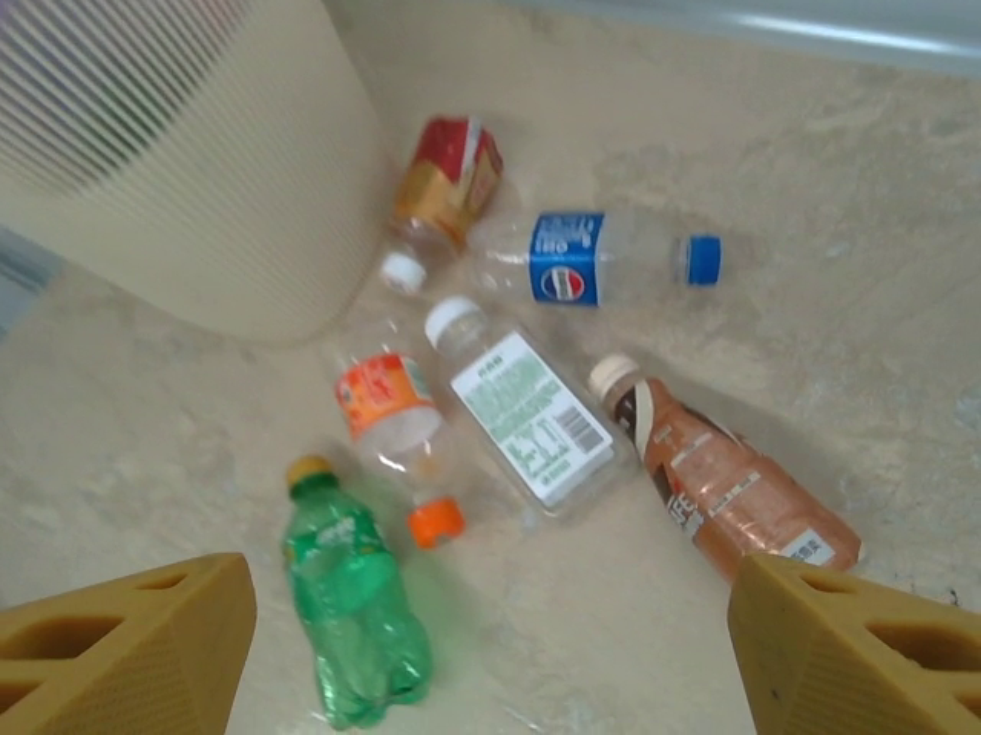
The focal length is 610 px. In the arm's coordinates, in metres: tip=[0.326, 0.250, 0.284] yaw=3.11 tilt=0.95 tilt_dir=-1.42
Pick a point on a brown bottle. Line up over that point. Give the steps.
Brown bottle: pixel (721, 489)
Going straight down, the gripper lands at: (621, 640)
Gap right in the picture ≈ 0.058 m
Gap up in the picture ≈ 0.064 m
Picture right, in the arm's axes = (cos(yaw), sin(yaw)) = (cos(3.11), sin(3.11)) = (-1.000, 0.032)
Picture up, in the arm's axes = (-sin(yaw), cos(yaw)) = (-0.032, -1.000)
Move = gap right · picture right + gap up · picture up = 0.058 · (-1.000, 0.032) + 0.064 · (-0.032, -1.000) = (-0.060, -0.062) m
Target = tip + move = (0.326, 0.250) + (-0.060, -0.062) = (0.266, 0.188) m
Length of the move = √((-0.060)² + (-0.062)²) = 0.086 m
Lined up to begin with (within 0.02 m)? 0.086 ≥ 0.02, so no
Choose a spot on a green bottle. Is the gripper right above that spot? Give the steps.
Green bottle: pixel (356, 613)
Going straight down, the gripper lands at: (621, 640)
Gap right in the picture ≈ -0.133 m
Gap up in the picture ≈ 0.013 m
Picture right, in the arm's axes = (cos(yaw), sin(yaw)) = (cos(3.11), sin(3.11)) = (-1.000, 0.032)
Picture up, in the arm's axes = (-sin(yaw), cos(yaw)) = (-0.032, -1.000)
Move = gap right · picture right + gap up · picture up = -0.133 · (-1.000, 0.032) + 0.013 · (-0.032, -1.000) = (0.133, -0.017) m
Target = tip + move = (0.326, 0.250) + (0.133, -0.017) = (0.459, 0.233) m
Length of the move = √(0.133² + (-0.017)²) = 0.134 m
Lined up (within 0.02 m)? 0.134 ≥ 0.02, so no
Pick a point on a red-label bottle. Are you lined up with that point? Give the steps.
Red-label bottle: pixel (445, 184)
Going straight down, the gripper lands at: (621, 640)
Gap right in the picture ≈ -0.088 m
Gap up in the picture ≈ 0.288 m
Picture right, in the arm's axes = (cos(yaw), sin(yaw)) = (cos(3.11), sin(3.11)) = (-1.000, 0.032)
Picture up, in the arm's axes = (-sin(yaw), cos(yaw)) = (-0.032, -1.000)
Move = gap right · picture right + gap up · picture up = -0.088 · (-1.000, 0.032) + 0.288 · (-0.032, -1.000) = (0.079, -0.291) m
Target = tip + move = (0.326, 0.250) + (0.079, -0.291) = (0.405, -0.041) m
Length of the move = √(0.079² + (-0.291)²) = 0.302 m
Lined up (within 0.02 m)? 0.302 ≥ 0.02, so no
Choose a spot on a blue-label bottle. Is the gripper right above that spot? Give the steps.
Blue-label bottle: pixel (590, 261)
Going straight down, the gripper lands at: (621, 640)
Gap right in the picture ≈ 0.006 m, ignoring height (the point only appears left of the landing spot because of the viewpoint)
Gap up in the picture ≈ 0.206 m
Picture right, in the arm's axes = (cos(yaw), sin(yaw)) = (cos(3.11), sin(3.11)) = (-1.000, 0.032)
Picture up, in the arm's axes = (-sin(yaw), cos(yaw)) = (-0.032, -1.000)
Move = gap right · picture right + gap up · picture up = 0.006 · (-1.000, 0.032) + 0.206 · (-0.032, -1.000) = (-0.013, -0.206) m
Target = tip + move = (0.326, 0.250) + (-0.013, -0.206) = (0.313, 0.044) m
Length of the move = √((-0.013)² + (-0.206)²) = 0.206 m
Lined up (within 0.02 m)? 0.206 ≥ 0.02, so no
